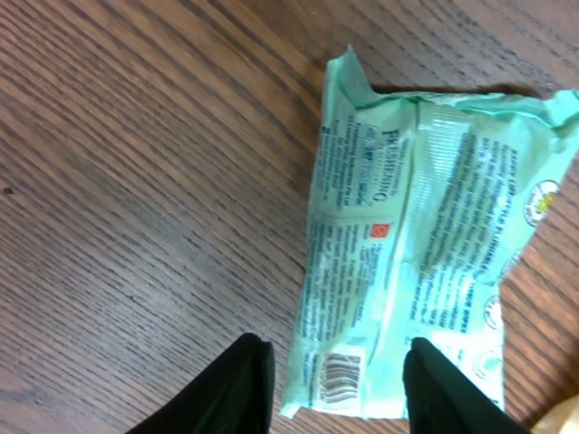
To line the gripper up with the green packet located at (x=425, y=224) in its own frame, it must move 1.0 inches up.
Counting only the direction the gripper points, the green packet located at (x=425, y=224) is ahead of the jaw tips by 0.9 inches.
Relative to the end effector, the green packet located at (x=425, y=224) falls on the right.
